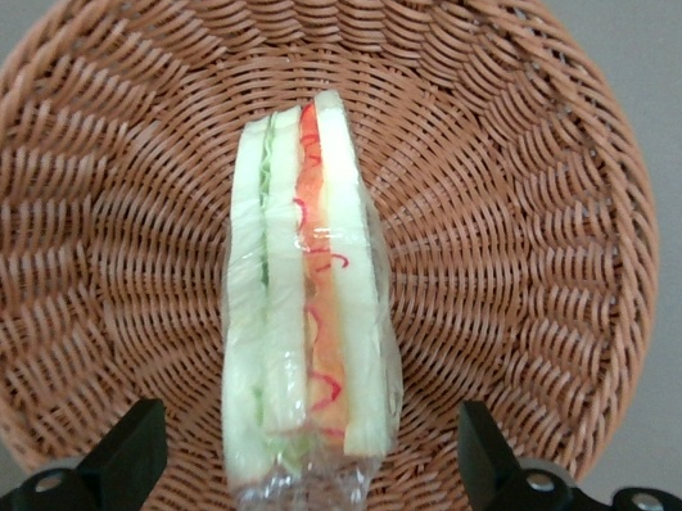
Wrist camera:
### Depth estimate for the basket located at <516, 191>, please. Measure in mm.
235 mm

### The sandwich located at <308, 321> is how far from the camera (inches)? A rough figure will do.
6 in

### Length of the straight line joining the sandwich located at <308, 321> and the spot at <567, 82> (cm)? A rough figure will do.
13 cm

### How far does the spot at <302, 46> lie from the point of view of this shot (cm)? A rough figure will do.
23 cm

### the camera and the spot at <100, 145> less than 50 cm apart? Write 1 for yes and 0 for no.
1

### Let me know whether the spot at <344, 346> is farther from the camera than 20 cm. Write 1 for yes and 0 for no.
0

